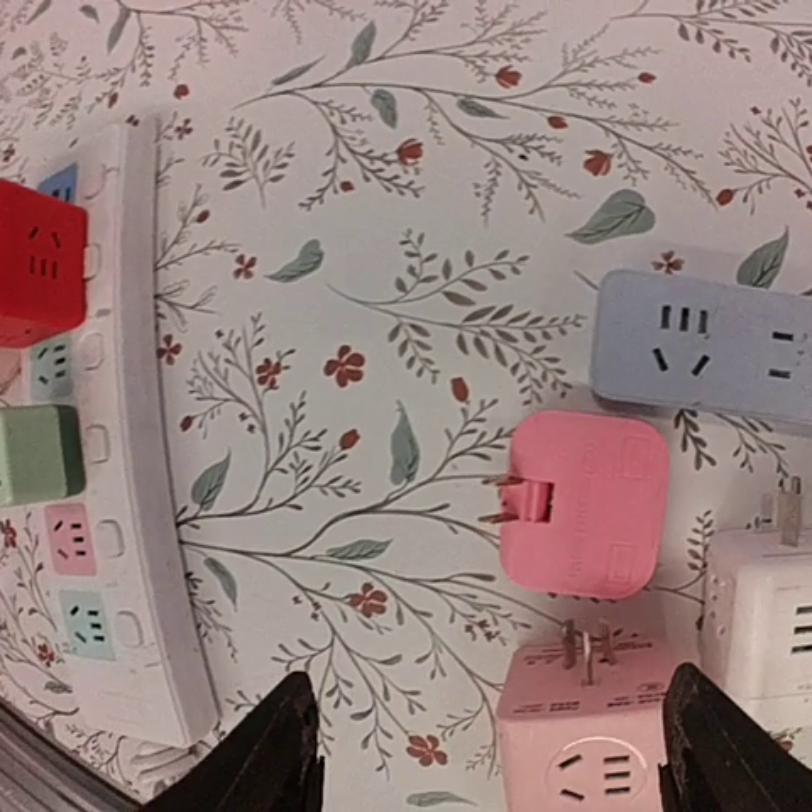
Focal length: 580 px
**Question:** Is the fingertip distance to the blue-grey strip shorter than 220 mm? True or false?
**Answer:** true

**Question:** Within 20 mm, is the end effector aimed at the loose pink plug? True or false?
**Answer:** false

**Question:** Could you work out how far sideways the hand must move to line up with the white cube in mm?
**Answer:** right by 93 mm

